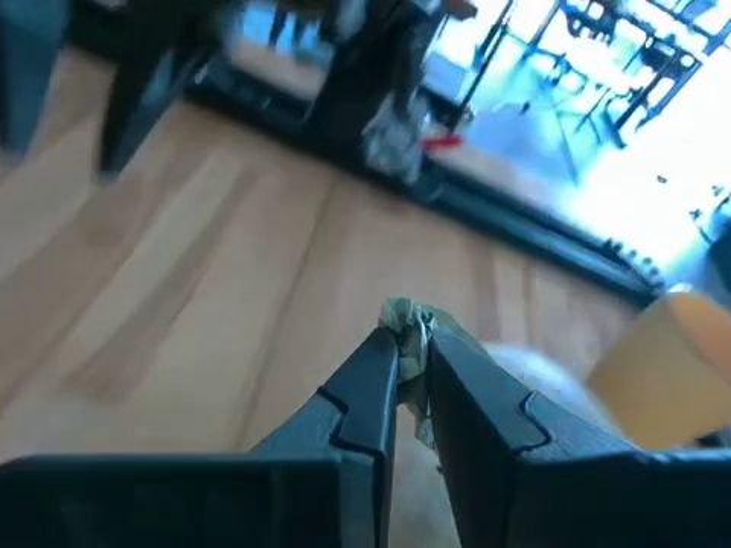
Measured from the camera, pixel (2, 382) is 9 in away.
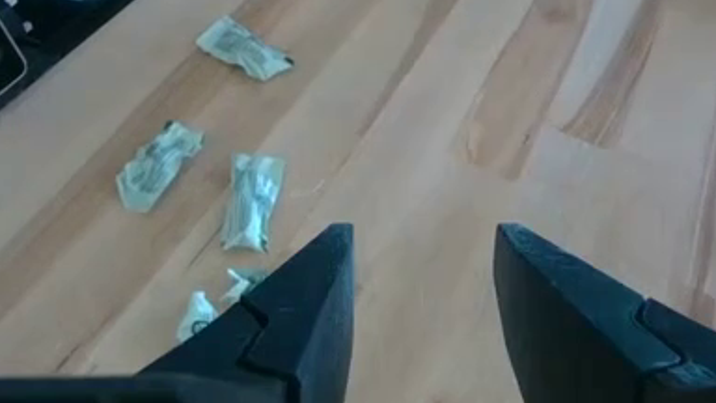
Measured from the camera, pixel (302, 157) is 13 in away.
